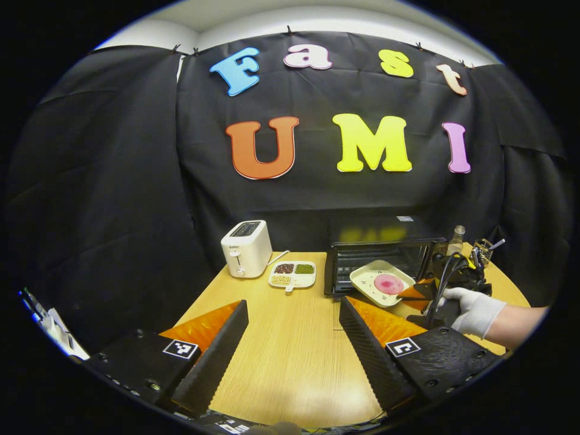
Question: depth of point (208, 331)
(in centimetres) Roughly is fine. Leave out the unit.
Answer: 9

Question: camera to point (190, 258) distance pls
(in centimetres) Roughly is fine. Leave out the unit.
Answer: 78

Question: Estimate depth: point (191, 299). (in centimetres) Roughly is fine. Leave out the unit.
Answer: 78

